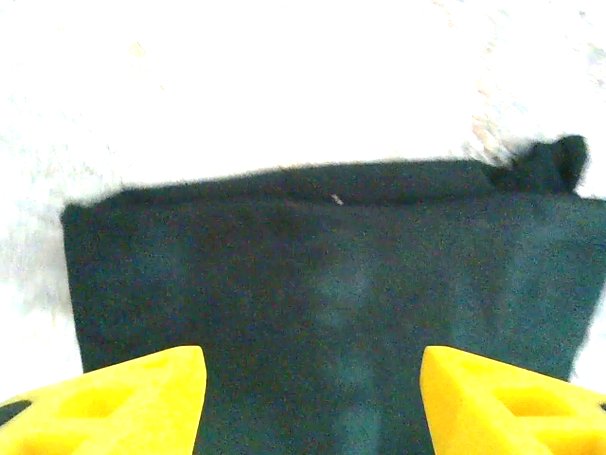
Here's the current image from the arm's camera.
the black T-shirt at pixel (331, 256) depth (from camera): 14 cm
